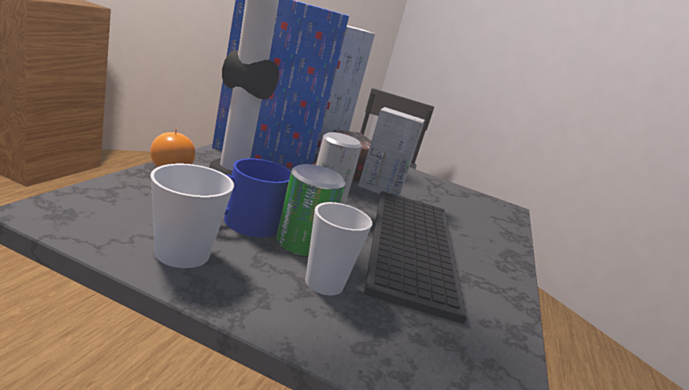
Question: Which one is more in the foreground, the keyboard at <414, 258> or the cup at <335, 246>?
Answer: The cup

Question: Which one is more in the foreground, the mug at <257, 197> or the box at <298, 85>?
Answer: The mug

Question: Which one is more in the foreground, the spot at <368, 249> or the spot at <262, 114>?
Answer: The spot at <368, 249>

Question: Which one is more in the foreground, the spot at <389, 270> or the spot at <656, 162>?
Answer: The spot at <389, 270>

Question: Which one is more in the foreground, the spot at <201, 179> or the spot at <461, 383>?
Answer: The spot at <461, 383>

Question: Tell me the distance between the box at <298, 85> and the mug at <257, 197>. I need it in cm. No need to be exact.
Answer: 33 cm

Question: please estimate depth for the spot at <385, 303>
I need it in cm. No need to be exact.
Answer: 58 cm

